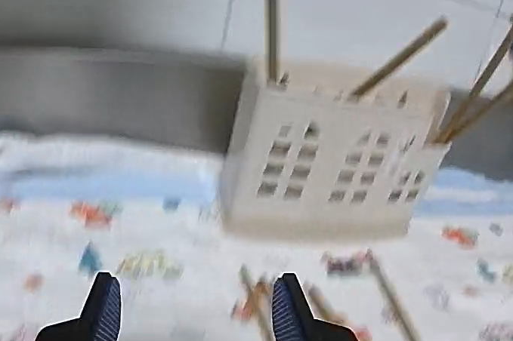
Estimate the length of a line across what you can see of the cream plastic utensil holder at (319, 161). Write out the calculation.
Physical span ≈ 15.2 cm
Edge pixels: (329, 237), (343, 65)
Apparent span = √((343 − 329)² + (237 − 65)²) = 173 px
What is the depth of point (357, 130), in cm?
34.3
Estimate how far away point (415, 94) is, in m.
0.404
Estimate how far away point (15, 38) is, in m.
0.406
